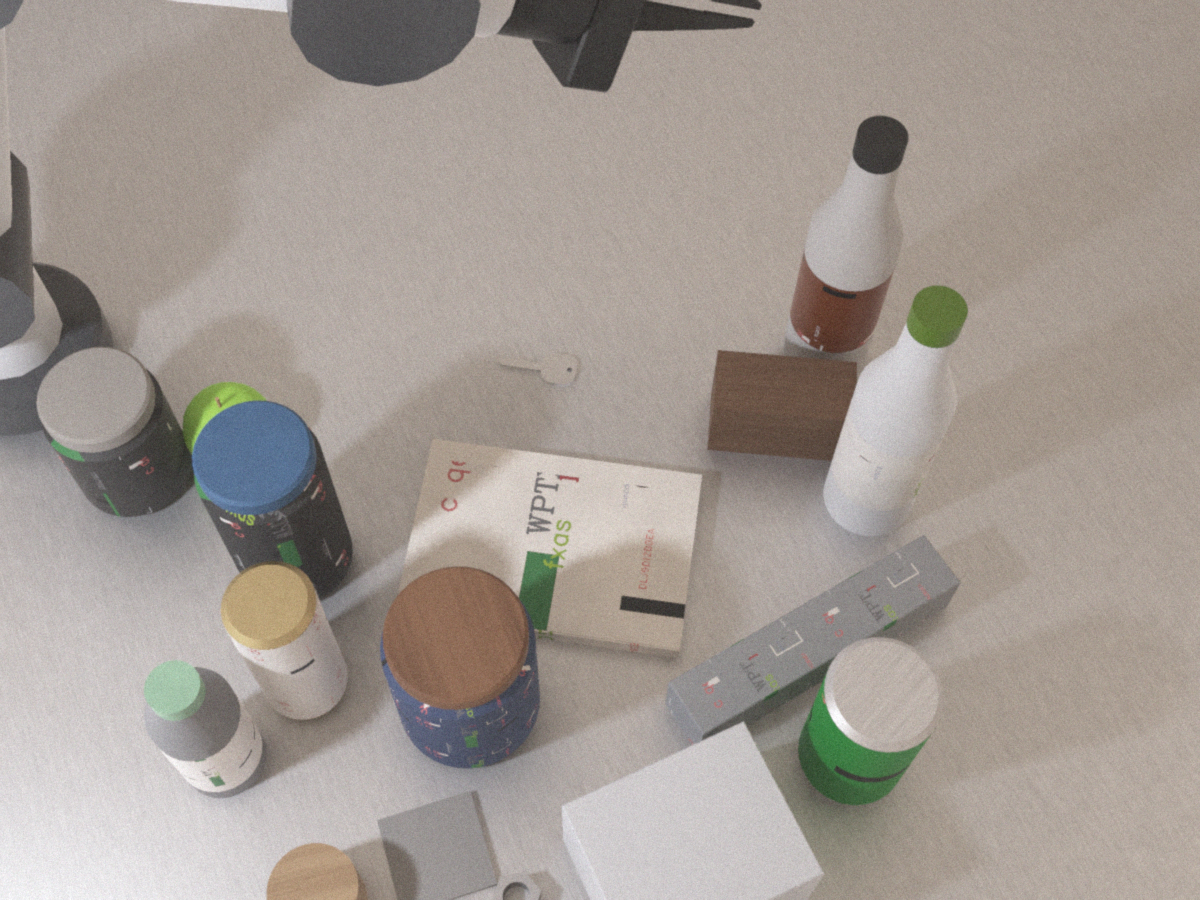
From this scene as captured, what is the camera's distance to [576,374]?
3.434 ft

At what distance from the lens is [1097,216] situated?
111.7 centimetres

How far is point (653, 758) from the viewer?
0.917 m

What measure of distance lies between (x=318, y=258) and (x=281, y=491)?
0.308 meters

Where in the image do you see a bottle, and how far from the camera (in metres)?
(850, 252), 0.916 metres

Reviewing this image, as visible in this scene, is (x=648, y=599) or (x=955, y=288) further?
(x=955, y=288)

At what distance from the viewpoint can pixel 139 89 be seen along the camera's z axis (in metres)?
1.165

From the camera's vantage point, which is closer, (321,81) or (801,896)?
(801,896)

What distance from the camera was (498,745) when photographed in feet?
2.894

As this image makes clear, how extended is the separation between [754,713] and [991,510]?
22.8cm

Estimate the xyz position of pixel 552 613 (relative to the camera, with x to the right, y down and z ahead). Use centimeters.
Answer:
(-3.1, 10.5, 94.7)

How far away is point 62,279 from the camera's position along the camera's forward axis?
1038 millimetres

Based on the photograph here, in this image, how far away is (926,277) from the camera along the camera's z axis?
108.9cm

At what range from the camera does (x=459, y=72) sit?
46.34 inches

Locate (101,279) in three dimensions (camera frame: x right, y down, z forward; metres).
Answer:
(-0.365, -0.125, 1.080)

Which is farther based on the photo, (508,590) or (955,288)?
(955,288)

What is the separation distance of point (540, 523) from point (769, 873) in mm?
284

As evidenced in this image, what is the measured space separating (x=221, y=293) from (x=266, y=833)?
1.308 ft

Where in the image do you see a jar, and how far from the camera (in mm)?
(114, 431), 902 mm
